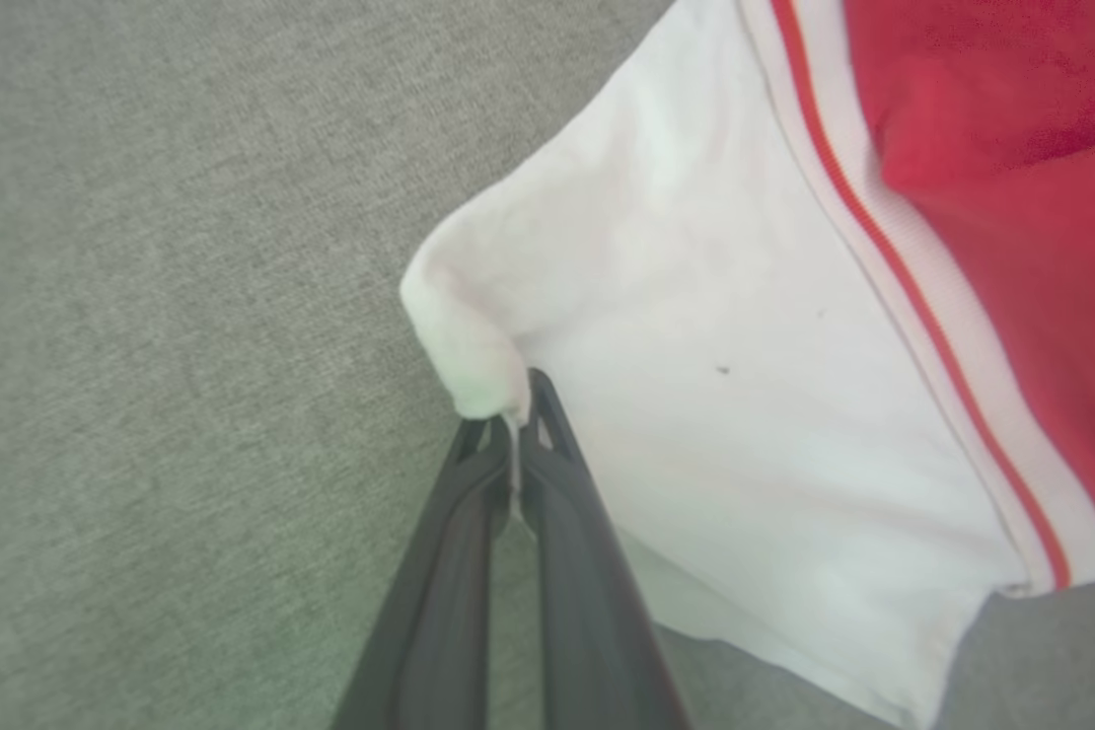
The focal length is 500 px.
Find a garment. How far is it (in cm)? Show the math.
Position in the image: (848, 485)
Edge pixels: (615, 74), (980, 606)
Apparent size = sqrt((980 - 615)^2 + (606 - 74)^2) = 645 px
Actual size ≈ 14.5 cm
Distance from the camera = focal length * actual size / apparent size = 500 * 14.5 / 645 = 11.2 cm
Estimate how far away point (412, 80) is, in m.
0.121
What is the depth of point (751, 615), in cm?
10.2
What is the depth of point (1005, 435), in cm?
10.6
